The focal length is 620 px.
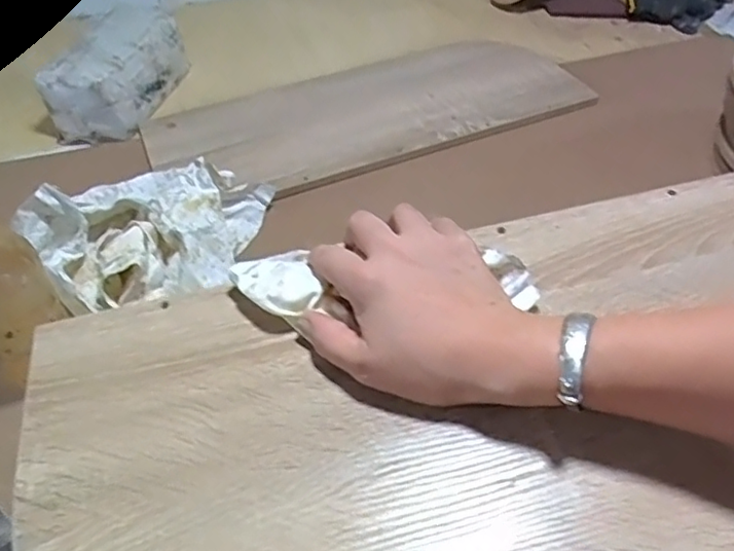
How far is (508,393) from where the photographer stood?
0.975 feet

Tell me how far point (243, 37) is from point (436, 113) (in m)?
0.38

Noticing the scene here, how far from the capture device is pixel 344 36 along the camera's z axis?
3.444ft

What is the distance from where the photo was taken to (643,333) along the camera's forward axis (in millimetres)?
284

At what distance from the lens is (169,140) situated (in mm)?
851

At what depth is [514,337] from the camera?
0.31m

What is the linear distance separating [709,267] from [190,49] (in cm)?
86.9

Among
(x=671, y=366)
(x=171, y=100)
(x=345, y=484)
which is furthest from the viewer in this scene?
(x=171, y=100)

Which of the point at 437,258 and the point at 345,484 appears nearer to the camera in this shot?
the point at 345,484

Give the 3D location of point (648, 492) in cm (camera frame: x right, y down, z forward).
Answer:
(13.2, 10.2, 29.3)

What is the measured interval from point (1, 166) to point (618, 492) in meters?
0.84

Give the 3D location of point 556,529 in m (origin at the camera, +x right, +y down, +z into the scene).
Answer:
(0.086, 0.116, 0.284)

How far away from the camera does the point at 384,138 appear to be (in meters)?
0.83

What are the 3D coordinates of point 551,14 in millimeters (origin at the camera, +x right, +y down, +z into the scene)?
(327, -462, 1105)

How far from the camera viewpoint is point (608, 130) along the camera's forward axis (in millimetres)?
838

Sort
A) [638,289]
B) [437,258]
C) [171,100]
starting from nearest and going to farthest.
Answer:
[437,258] → [638,289] → [171,100]

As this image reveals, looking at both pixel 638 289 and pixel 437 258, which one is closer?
pixel 437 258

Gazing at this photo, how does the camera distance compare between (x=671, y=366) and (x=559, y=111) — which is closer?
(x=671, y=366)

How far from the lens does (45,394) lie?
0.35 meters

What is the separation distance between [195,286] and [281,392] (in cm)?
32.0

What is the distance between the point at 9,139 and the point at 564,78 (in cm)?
79.9

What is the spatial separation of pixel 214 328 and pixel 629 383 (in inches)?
9.04

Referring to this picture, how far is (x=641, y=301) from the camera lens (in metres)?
0.37
